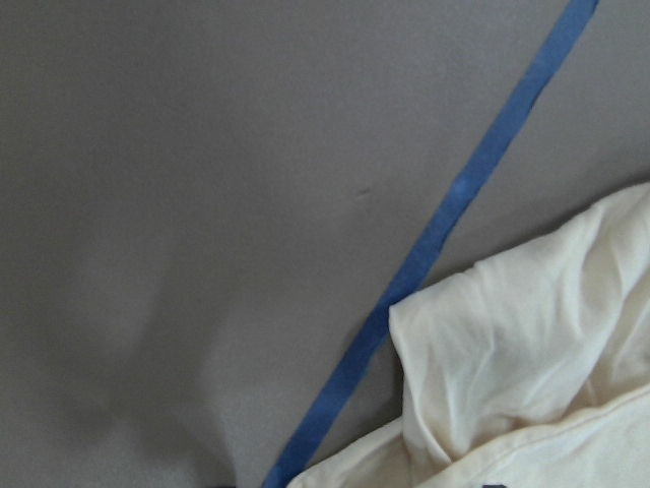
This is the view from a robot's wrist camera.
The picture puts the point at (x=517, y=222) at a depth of 6.2 inches.
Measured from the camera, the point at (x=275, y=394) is 5.5 inches away.
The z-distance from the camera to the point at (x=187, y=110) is 4.8 inches.
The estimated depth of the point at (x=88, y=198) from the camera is 4.7 inches.
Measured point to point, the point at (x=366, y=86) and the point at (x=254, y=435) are 4.2 inches apart.
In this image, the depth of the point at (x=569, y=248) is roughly 6.0 inches.
